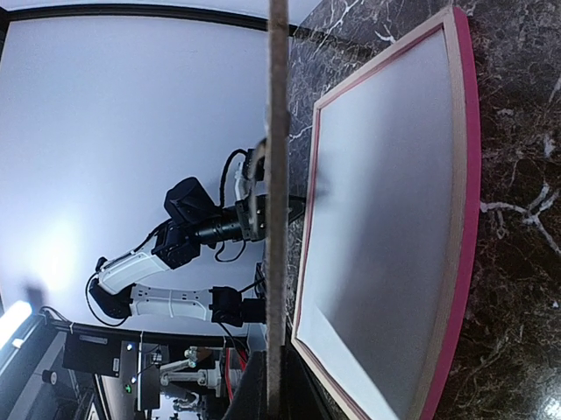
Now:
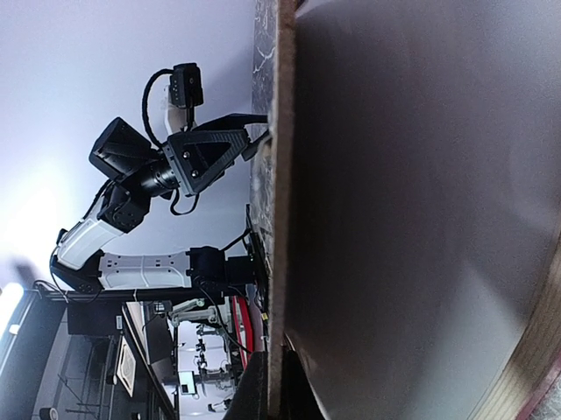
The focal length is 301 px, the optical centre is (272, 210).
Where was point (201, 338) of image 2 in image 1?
[176, 412]
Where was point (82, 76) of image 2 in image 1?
[136, 129]
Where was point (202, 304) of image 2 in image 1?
[193, 365]
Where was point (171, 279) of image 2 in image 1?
[195, 312]
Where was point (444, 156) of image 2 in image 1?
[413, 169]
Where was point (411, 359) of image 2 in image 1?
[408, 280]
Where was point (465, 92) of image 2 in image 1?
[420, 139]
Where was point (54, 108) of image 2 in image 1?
[105, 150]
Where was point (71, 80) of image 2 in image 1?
[125, 130]
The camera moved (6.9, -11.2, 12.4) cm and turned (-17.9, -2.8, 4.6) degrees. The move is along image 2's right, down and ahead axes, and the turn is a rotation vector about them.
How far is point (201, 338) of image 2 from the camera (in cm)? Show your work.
In image 1: (176, 412)
Lens distortion: too large to triangulate
Depth ~ 403.2 cm
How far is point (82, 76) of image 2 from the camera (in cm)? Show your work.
In image 1: (136, 129)
Lens distortion: too large to triangulate
Depth ~ 55.4 cm
